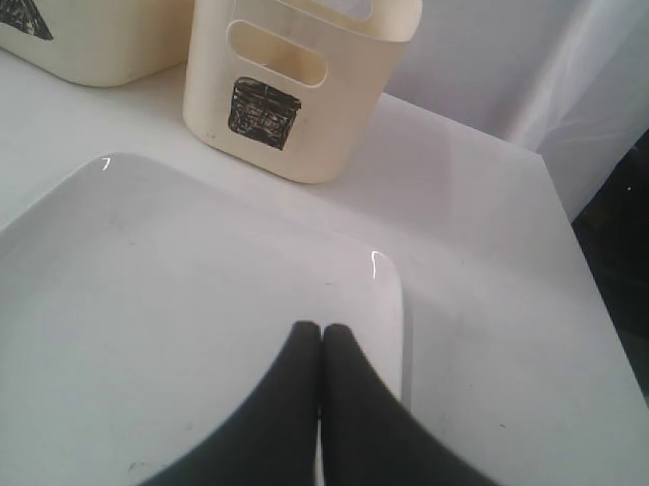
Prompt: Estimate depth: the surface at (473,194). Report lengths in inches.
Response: Roughly 22.4 inches.

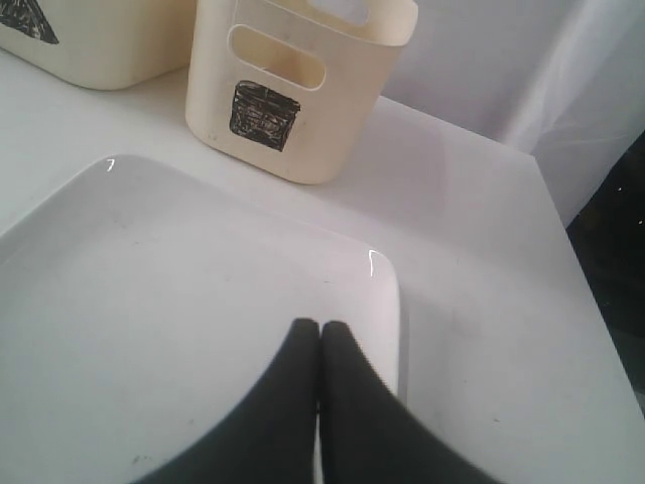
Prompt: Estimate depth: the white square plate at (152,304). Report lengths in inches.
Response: Roughly 12.4 inches.

